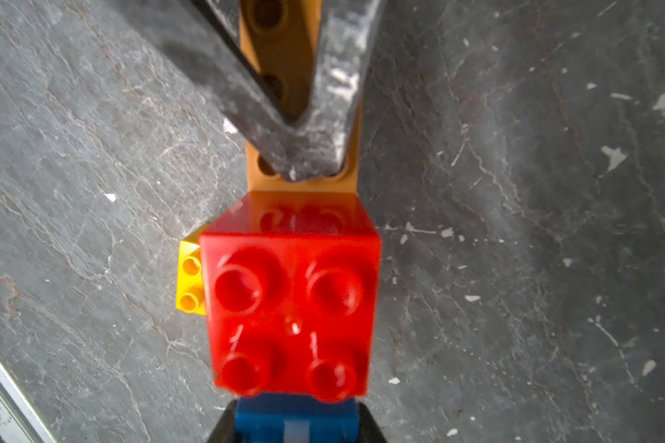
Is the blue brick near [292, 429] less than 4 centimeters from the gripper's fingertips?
Yes
